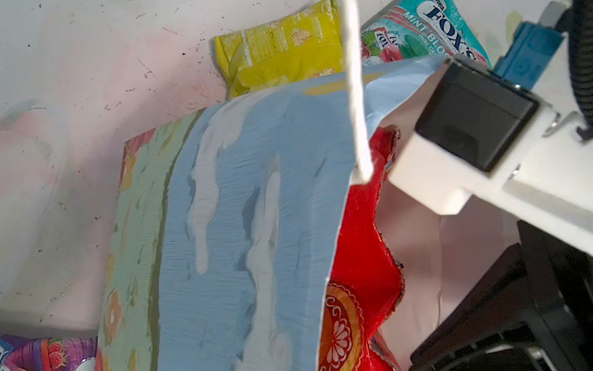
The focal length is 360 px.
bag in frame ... Yes.
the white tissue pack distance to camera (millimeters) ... Not found.
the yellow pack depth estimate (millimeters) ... 387
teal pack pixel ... (423, 17)
